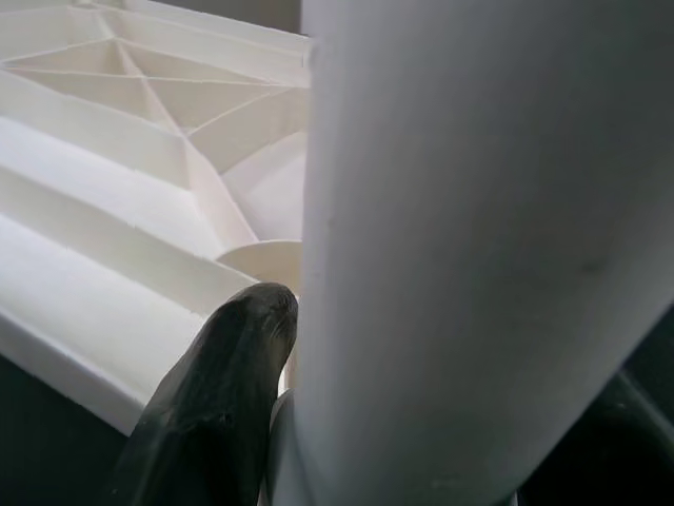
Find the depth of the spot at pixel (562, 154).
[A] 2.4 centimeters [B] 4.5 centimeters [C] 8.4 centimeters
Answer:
B
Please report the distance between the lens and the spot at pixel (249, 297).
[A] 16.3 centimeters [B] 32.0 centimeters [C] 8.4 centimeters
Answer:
C
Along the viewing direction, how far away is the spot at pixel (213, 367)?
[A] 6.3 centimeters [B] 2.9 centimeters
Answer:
A
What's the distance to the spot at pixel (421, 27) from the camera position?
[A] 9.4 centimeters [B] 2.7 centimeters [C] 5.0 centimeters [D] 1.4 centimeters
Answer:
C
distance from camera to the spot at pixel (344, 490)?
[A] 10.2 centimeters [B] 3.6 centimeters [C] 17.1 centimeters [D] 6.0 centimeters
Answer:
D
